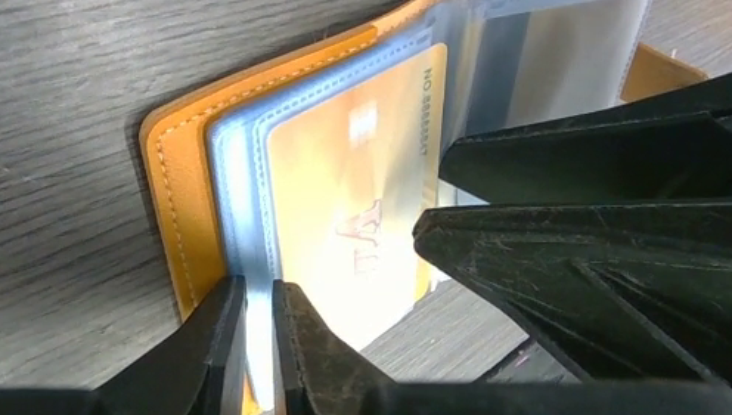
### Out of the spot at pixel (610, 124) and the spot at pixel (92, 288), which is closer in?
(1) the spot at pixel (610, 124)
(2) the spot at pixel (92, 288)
2

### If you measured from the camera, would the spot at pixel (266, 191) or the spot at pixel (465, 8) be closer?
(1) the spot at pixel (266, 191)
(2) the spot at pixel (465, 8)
1

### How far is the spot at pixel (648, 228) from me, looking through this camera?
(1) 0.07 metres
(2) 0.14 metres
2

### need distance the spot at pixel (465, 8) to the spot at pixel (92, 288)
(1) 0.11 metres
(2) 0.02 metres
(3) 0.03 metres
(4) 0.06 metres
1

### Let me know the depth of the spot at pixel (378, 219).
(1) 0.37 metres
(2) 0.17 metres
2

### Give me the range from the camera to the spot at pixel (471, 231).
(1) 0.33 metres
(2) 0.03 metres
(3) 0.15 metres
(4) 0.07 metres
3

